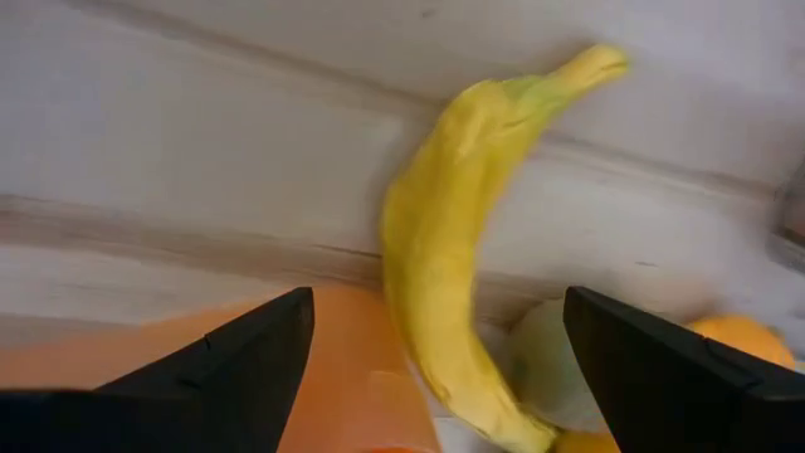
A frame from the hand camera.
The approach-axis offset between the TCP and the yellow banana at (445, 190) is 0.2 inches.
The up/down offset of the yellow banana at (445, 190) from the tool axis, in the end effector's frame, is 1.1 inches up.
